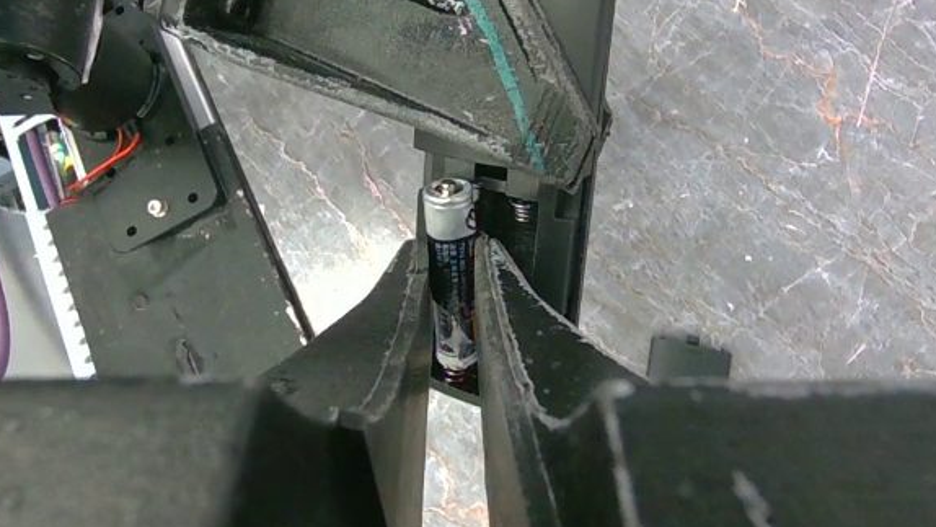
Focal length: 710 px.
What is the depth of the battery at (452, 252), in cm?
14.3
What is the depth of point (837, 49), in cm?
38.0
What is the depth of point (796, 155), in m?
0.368
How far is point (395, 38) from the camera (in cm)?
13.5
